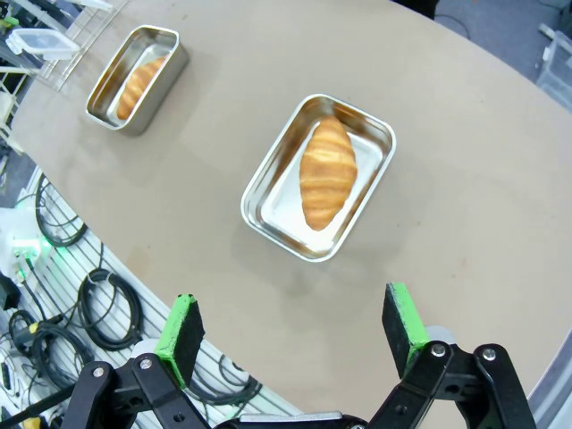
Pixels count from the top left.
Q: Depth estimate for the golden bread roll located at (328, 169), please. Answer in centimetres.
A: The camera is 37.1 cm from the golden bread roll located at (328, 169).
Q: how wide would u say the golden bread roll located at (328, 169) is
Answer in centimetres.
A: About 6.8 cm across.
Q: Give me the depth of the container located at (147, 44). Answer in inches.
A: I'd estimate 19.3 in.
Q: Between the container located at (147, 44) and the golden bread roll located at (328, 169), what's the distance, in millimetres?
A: About 415 mm apart.
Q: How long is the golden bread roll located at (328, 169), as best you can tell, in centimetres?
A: About 12.4 cm, I think.
